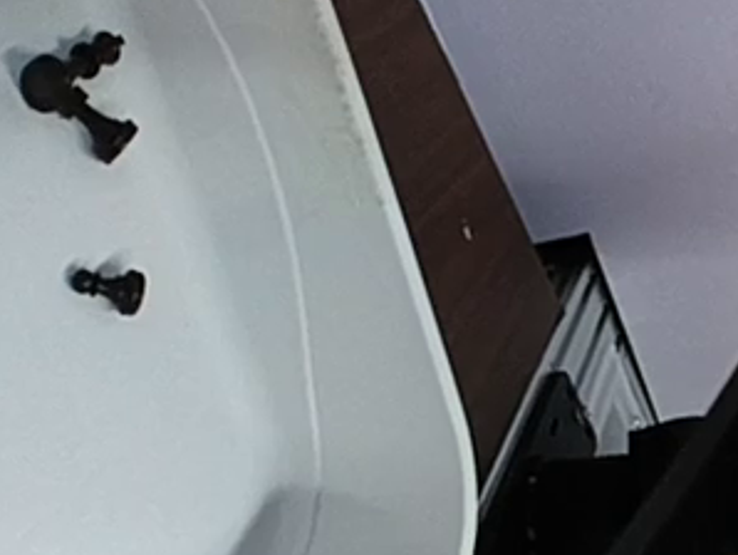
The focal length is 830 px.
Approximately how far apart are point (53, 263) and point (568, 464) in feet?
1.006

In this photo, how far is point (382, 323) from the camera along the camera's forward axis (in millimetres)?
295

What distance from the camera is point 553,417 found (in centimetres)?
50.9

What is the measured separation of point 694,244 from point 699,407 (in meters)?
0.160

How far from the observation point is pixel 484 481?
1.471 ft

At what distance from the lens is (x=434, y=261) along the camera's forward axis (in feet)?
1.497

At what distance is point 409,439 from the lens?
30.0 cm

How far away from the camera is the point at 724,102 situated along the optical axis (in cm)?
49.5

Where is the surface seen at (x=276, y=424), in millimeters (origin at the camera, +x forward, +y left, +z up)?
(327, 37, -57)

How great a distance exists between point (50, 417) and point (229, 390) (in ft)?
0.260

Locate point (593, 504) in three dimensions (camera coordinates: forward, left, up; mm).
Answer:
(424, -119, -121)

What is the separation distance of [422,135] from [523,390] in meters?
0.166

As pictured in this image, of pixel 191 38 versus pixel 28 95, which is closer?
pixel 28 95

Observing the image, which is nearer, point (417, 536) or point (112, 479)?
point (112, 479)

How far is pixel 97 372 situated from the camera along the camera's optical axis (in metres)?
0.271

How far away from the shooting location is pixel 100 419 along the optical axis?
0.268 m

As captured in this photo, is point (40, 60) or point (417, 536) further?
point (417, 536)

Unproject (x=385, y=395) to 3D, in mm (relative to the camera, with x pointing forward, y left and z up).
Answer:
(302, -6, -43)

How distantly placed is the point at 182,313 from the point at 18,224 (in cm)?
7.2

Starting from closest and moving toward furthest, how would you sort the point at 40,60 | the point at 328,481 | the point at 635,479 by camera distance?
the point at 40,60 → the point at 328,481 → the point at 635,479

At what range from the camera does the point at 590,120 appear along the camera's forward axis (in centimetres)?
54.6

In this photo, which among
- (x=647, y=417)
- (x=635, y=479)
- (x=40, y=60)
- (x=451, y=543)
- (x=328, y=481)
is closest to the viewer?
(x=40, y=60)

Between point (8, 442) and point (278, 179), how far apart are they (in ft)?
0.423
